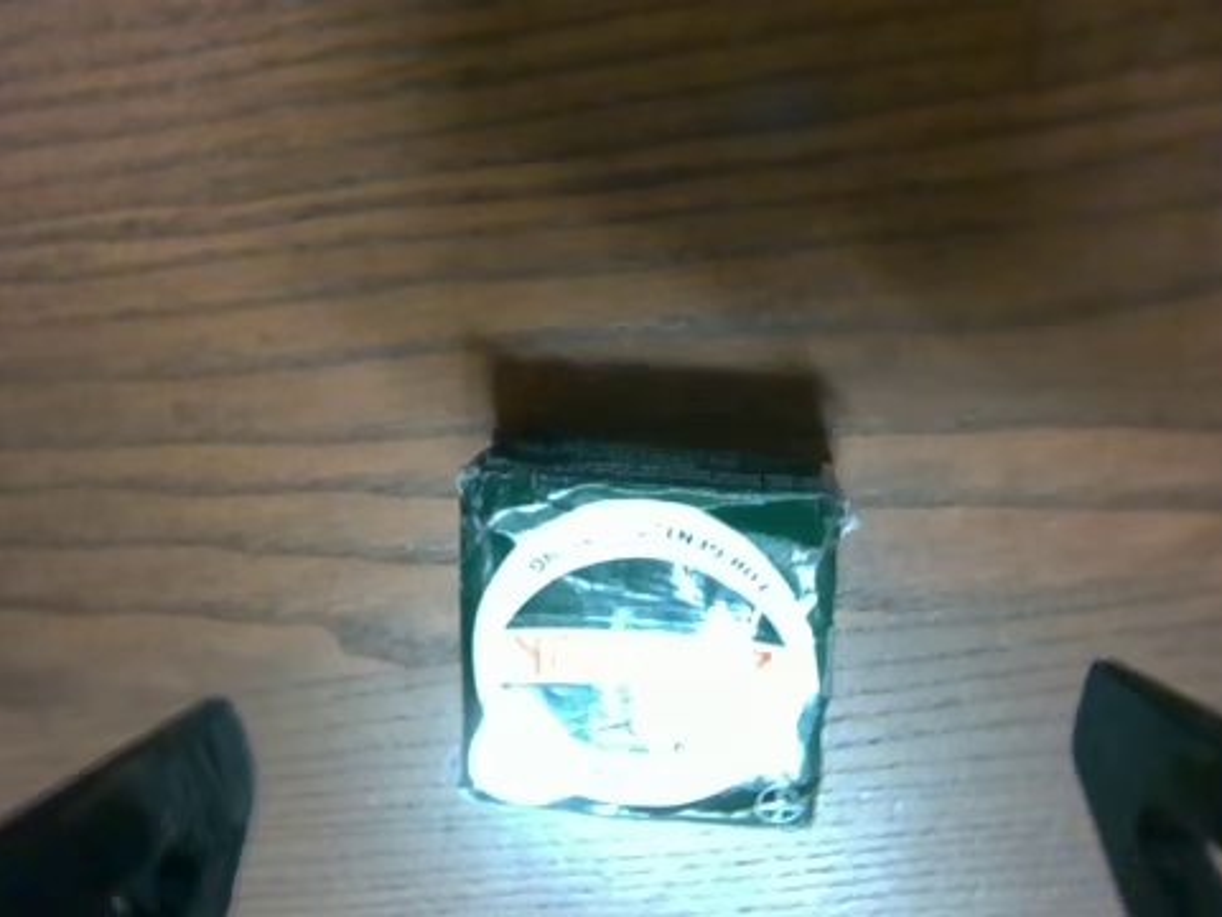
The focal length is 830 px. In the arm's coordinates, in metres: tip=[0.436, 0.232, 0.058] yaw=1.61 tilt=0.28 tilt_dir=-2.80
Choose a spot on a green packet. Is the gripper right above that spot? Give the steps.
Green packet: pixel (645, 551)
Going straight down, the gripper lands at: (662, 630)
Error right in the image ≈ -0.003 m
Error up in the image ≈ 0.013 m
Image right, in the arm's axes = (cos(yaw), sin(yaw)) = (cos(1.61), sin(1.61)) = (-0.039, 0.999)
Image up, in the arm's axes = (-sin(yaw), cos(yaw)) = (-0.999, -0.039)
Move = error right × image right + error up × image up = -0.003 × (-0.039, 0.999) + 0.013 × (-0.999, -0.039) = (-0.013, -0.004) m
New position = tip + move = (0.436, 0.232) + (-0.013, -0.004) = (0.423, 0.228) m
Distance to move = √((-0.013)² + (-0.004)²) = 0.014 m
Lined up (within 0.02 m)? 0.014 < 0.02, so yes
